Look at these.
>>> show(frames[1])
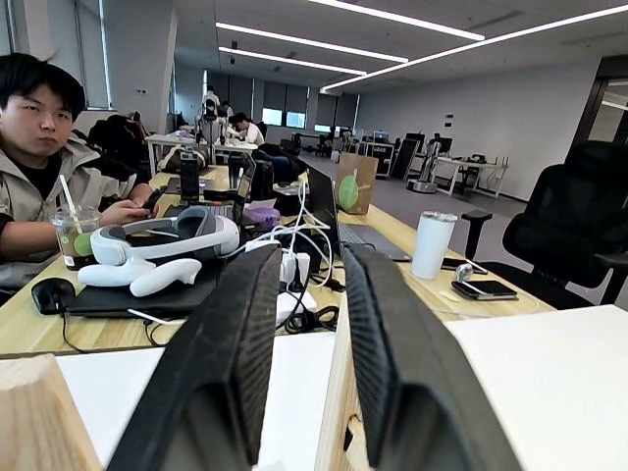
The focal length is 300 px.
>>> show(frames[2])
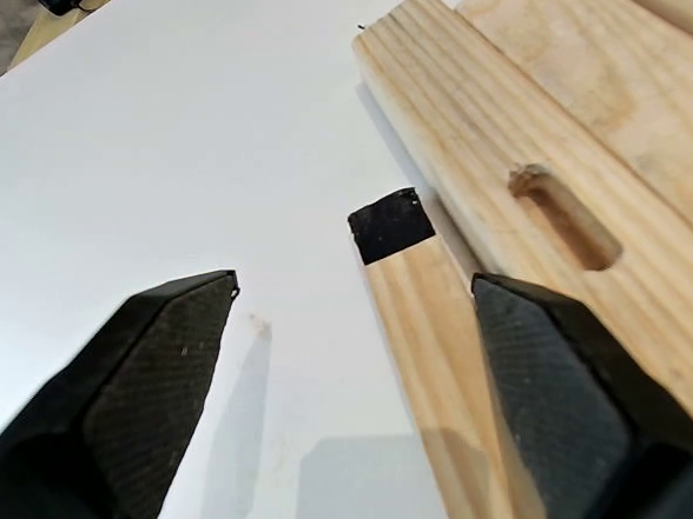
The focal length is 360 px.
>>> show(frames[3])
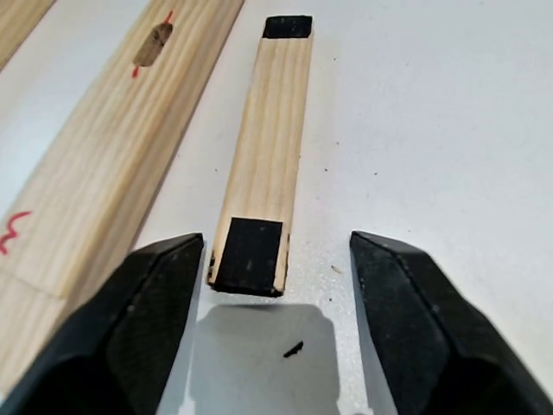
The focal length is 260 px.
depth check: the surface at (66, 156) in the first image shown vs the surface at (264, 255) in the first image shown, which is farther surface at (66, 156) in the first image shown
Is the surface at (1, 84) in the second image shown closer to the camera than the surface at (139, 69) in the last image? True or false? false
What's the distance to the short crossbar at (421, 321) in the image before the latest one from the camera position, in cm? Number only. 10.7
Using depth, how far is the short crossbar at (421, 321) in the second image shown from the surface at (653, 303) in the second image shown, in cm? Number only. 5.5
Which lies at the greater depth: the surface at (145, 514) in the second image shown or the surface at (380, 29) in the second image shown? surface at (380, 29) in the second image shown
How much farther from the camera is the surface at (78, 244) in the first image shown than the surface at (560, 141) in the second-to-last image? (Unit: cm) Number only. 57.5
